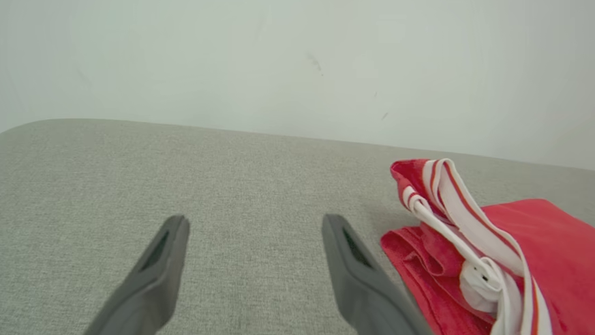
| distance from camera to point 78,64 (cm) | 55 |
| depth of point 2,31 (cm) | 51 |
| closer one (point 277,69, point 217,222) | point 217,222 |
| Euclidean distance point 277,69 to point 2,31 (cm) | 49 |
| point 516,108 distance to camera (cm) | 71 |
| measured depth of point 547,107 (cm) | 72 |
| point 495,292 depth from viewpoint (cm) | 21 |
